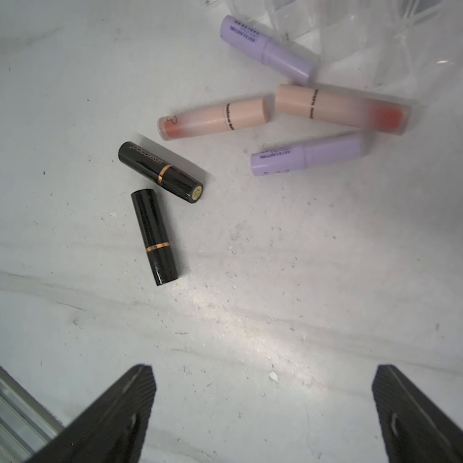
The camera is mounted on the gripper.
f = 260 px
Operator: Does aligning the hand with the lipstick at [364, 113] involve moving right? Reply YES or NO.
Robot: YES
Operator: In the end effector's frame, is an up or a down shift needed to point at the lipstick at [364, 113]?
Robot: up
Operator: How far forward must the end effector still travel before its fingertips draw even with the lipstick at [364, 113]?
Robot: 13.0 cm
